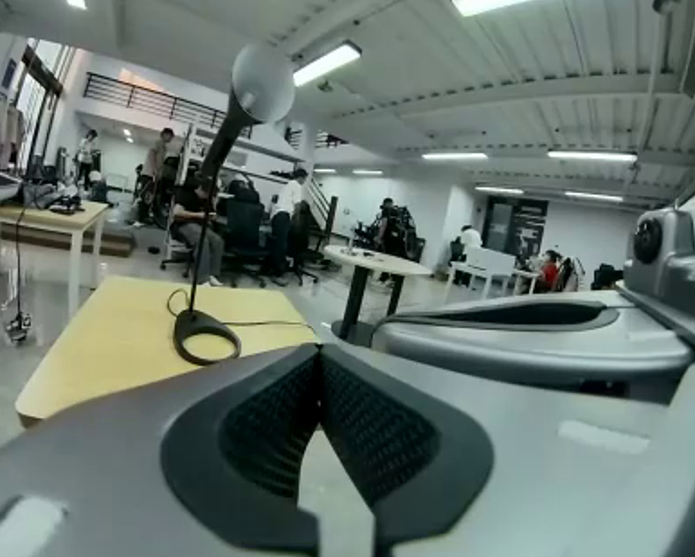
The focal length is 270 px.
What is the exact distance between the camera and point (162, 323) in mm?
1952

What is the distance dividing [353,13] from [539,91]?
637.3cm

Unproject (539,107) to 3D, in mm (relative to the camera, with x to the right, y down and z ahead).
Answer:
(7320, -5857, 7657)

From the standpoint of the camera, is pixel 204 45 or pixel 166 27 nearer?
pixel 166 27

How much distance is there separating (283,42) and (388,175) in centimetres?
973.1

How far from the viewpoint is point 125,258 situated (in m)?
8.06

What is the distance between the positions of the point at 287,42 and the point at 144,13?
5.30 m

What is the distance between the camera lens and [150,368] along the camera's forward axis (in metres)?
1.48

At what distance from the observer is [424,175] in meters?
14.97

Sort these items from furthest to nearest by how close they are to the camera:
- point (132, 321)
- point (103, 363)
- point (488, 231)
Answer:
point (488, 231) → point (132, 321) → point (103, 363)

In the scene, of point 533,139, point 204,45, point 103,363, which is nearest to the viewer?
point 103,363

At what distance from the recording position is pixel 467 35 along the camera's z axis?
5145 mm

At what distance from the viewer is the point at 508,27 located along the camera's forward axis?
4.43m

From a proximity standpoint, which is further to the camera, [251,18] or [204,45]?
[204,45]

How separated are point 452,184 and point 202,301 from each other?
50.811 ft

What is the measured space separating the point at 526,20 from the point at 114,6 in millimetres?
11985

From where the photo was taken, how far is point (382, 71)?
7.92 meters

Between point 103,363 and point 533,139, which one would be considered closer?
point 103,363

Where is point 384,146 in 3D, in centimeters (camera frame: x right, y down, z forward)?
(220.5, -733.1, 1406.2)

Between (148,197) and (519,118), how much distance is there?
16.44 meters

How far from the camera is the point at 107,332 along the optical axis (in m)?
1.57

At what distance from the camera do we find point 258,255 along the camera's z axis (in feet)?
31.55

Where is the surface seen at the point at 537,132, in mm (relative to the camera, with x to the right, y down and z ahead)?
(8728, -6023, 9736)
